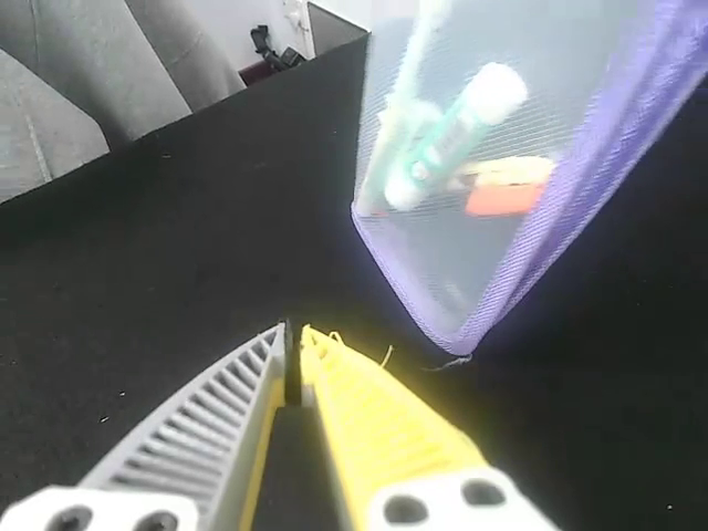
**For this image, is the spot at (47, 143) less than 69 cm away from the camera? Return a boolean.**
true

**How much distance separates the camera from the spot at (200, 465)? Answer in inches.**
3.4 in

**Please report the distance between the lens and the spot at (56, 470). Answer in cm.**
26.4 cm

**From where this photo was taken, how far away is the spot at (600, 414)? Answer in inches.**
9.0 in

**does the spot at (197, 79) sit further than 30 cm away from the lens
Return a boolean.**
true

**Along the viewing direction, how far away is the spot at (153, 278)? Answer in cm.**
34.9 cm

